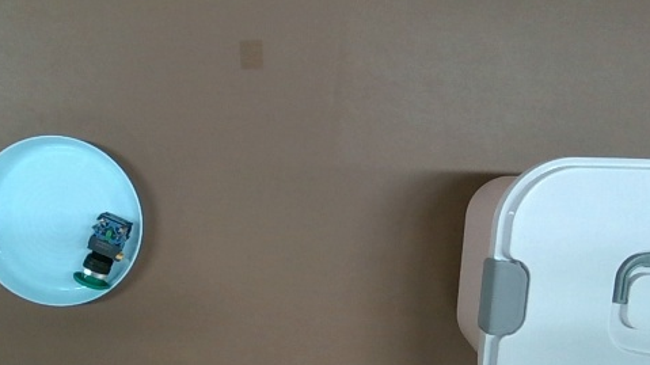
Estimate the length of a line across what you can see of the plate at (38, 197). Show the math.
Physical span ≈ 18.4 cm
Edge pixels: (55, 136), (55, 305)
Span in pixels = 305 − 136 = 169 px
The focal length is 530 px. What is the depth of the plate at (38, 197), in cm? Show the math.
Distance = focal length × physical span ÷ span in pixels = 530 × 18.4 ÷ 169 = 57.7 cm
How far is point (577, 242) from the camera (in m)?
0.434
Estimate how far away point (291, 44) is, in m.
0.557
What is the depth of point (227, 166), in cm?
57.5
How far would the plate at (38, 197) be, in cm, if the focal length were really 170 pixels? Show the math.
Distance = focal length × physical span ÷ span in pixels = 170 × 18.4 ÷ 169 = 18.5 cm
